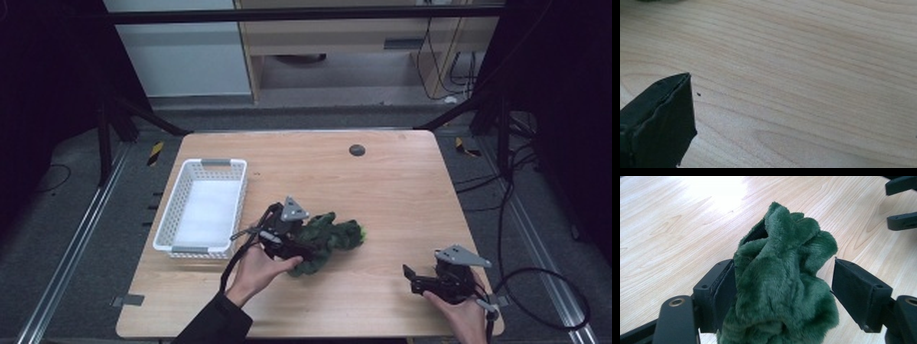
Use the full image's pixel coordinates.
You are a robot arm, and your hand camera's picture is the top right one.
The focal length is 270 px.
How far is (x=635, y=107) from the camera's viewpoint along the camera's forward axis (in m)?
0.07

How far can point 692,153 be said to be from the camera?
13.3 centimetres

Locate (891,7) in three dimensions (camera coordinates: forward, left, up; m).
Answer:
(0.173, -0.082, 0.051)

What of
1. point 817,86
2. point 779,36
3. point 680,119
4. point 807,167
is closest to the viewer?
point 680,119

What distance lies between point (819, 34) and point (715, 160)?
3.73 inches

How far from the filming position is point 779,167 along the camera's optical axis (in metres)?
0.13

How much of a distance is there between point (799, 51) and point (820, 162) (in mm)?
65

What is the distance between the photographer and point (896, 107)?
137 mm

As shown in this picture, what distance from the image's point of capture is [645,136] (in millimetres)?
63

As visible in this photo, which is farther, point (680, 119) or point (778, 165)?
point (778, 165)

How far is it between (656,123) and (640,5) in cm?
15.6

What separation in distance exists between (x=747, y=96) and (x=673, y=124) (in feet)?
0.24

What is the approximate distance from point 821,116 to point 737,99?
4.6cm

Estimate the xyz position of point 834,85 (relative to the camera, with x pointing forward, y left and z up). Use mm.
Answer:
(146, -36, -1)

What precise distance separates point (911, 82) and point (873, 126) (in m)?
0.04

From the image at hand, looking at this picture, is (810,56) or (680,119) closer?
(680,119)

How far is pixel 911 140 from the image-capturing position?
12.7 centimetres

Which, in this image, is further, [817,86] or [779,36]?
[779,36]

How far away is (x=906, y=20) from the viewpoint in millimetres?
166

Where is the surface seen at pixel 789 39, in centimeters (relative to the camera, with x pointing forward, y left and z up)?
(16.6, -1.3, 2.8)

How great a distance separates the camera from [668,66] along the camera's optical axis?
162 millimetres

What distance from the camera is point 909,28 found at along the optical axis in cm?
16.3

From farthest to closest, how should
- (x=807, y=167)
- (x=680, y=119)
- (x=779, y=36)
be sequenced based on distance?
(x=779, y=36)
(x=807, y=167)
(x=680, y=119)
